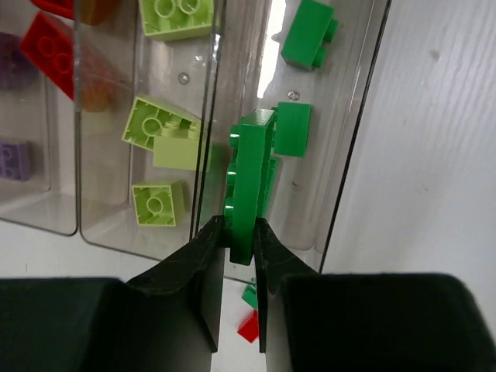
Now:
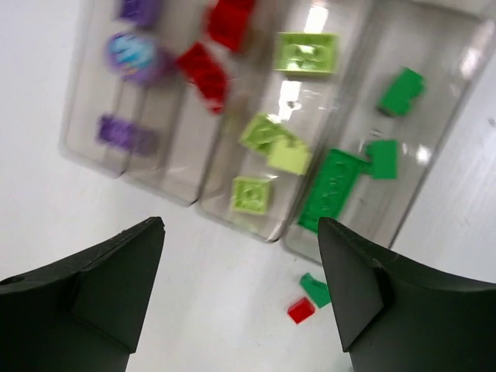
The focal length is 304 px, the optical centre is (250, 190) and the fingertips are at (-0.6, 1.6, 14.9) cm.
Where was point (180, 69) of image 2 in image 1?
[30, 58]
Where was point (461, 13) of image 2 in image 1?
out of view
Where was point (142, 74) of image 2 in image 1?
out of view
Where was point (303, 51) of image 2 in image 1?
[175, 3]
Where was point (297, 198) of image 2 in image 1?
[214, 197]
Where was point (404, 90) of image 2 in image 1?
[311, 31]
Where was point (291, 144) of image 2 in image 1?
[179, 131]
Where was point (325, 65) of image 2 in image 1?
[205, 17]
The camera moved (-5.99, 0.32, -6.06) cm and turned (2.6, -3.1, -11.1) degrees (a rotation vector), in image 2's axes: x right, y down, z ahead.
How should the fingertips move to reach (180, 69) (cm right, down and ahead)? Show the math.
Same point in image 1: (30, 58)
Lens distortion: small
Corrected for the turn = (30, 58) rotated by (-2.6, 3.1, 11.1) degrees = (84, 42)
Parallax in x = 84 - 180 = -96 px
Pixels from centre = 84 - 250 = -166 px
Depth = (focal length · move right - pixels from centre · move ahead) / parallax = (304 · (-5.99) - (-166) · (-6.06)) / (-96) = (-1820.96 - 1005.96) / (-96) = -2826.92 / (-96) = 29.4 cm
Right of the camera = (x - centre x) · depth / focal length = (180 - 250) · 29.4 / 304 = -6.8 cm
Down from the camera = (y - centre y) · depth / focal length = (69 - 190) · 29.4 / 304 = -11.7 cm
Offset = (right, down, depth) - fingertips = (-6.8, -11.7, 29.4) - (-0.6, 1.6, 14.9) = (-6.2, -13.3, 14.5) cm
Between the fingers? no
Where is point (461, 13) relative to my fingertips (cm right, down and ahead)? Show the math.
Same point in image 1: out of view, so can't triangulate
Depth by eye ≈ 23.8 cm
Right of the camera ≈ 16.7 cm
Down from the camera ≈ -14.0 cm
Offset = (right, down, depth) - fingertips = (16.7, -14.0, 23.8) - (-0.6, 1.6, 14.9) = (17.3, -15.6, 8.9) cm
Between the fingers? no
